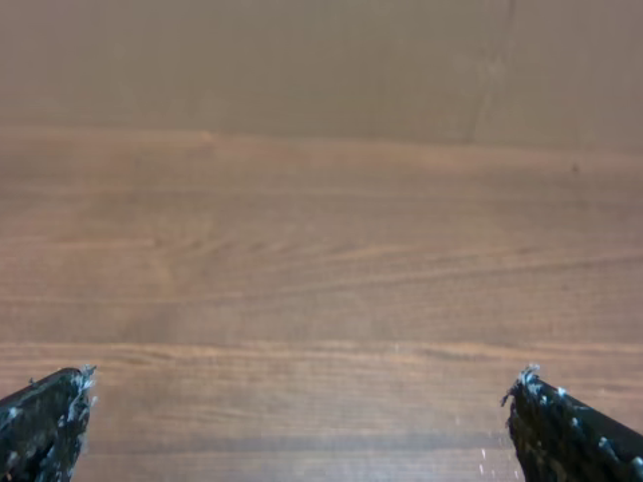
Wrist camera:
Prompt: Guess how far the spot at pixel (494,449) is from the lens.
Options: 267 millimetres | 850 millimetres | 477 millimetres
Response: 267 millimetres

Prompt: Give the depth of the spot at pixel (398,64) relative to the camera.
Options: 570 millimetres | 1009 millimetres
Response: 570 millimetres

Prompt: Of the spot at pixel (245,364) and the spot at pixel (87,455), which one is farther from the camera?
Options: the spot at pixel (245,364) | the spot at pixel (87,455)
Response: the spot at pixel (245,364)

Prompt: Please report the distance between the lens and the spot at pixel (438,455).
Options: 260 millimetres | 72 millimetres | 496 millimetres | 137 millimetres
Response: 260 millimetres

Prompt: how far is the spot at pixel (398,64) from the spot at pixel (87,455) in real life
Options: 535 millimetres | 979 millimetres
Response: 535 millimetres

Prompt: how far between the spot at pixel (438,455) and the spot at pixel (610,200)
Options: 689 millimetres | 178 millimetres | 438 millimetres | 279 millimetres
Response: 438 millimetres

